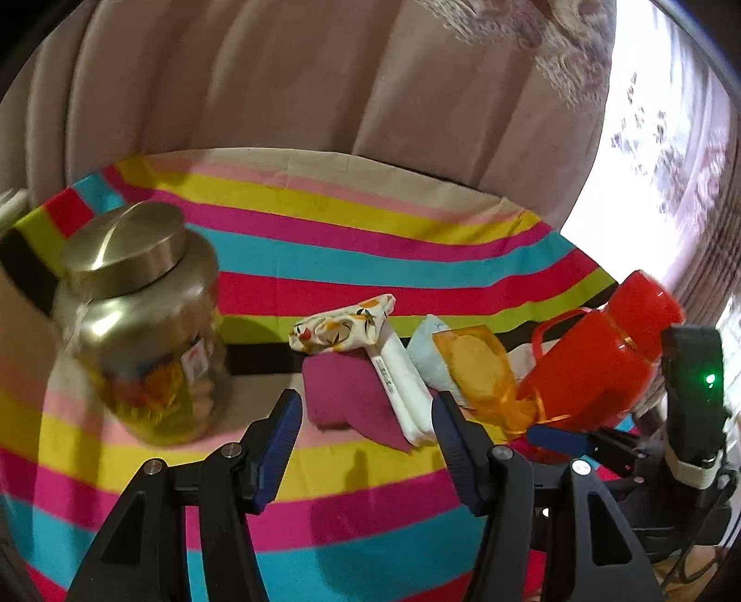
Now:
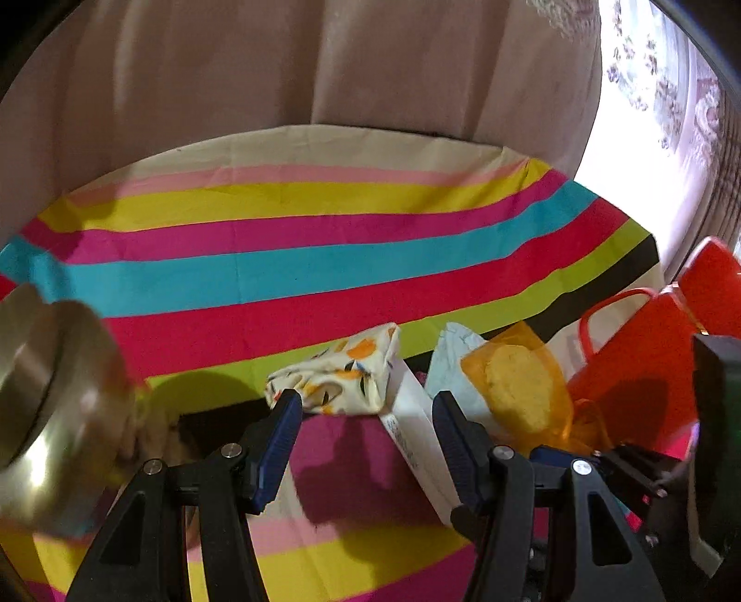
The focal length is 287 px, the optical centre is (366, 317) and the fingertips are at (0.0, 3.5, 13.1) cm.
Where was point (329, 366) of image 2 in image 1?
[345, 312]
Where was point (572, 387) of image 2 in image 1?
[523, 381]
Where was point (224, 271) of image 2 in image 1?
[268, 251]
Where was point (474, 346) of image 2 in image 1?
[444, 329]
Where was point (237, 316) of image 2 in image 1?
[271, 285]
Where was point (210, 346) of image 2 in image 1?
[248, 301]
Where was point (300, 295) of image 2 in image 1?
[322, 281]
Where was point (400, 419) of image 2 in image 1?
[385, 359]
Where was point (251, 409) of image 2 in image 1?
[275, 349]
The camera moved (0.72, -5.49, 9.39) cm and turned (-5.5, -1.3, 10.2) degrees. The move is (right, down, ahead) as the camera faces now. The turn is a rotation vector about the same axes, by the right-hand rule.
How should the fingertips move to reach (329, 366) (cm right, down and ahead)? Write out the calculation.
Match in image 1: (345, 312)
Lens distortion: small
Corrected for the turn = (345, 312) rotated by (5.5, 1.3, -10.2) degrees = (348, 288)
Shift in y = 288 − 366 = -78 px
Pixels from centre = 288 − 317 = -29 px
Depth = (focal length × move down − pixels from centre × move ahead) / shift = (287 × (-5.49) − (-29) × 9.39) / (-78) = (-1575.63 − (-272.31)) / (-78) = -1303.32 / (-78) = 16.7 cm
Right of the camera = (x − centre x) × depth / focal length = (329 − 366) × 16.7 / 287 = -2.2 cm
Down from the camera = (y − centre y) × depth / focal length = (366 − 317) × 16.7 / 287 = 2.9 cm
Offset = (right, down, depth) − fingertips = (-2.2, 2.9, 16.7) − (0.0, 3.5, 13.1) = (-2.2, -0.6, 3.6) cm
Between the fingers? no
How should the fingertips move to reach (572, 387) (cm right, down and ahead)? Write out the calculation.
Match in image 1: (523, 381)
Lens distortion: too large to triangulate
Estimated depth ≈ 22.1 cm
Right of the camera ≈ 20.2 cm
Down from the camera ≈ 6.9 cm
Offset = (right, down, depth) − fingertips = (20.2, 6.9, 22.1) − (0.0, 3.5, 13.1) = (20.2, 3.4, 9.0) cm
Between the fingers? no
